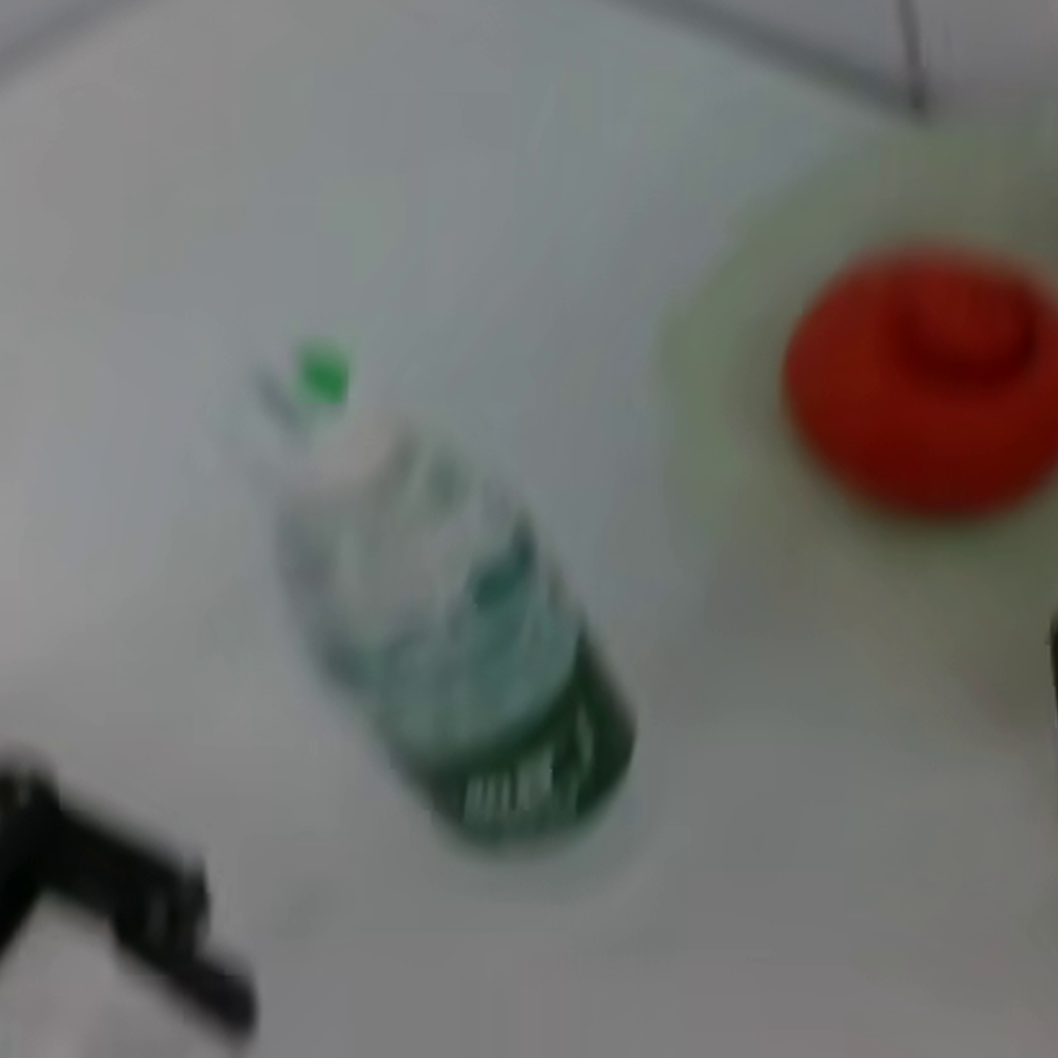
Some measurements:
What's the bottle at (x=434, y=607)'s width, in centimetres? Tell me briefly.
Just about 5.3 cm.
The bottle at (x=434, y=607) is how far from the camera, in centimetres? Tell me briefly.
Roughly 32.4 cm from the viewpoint.
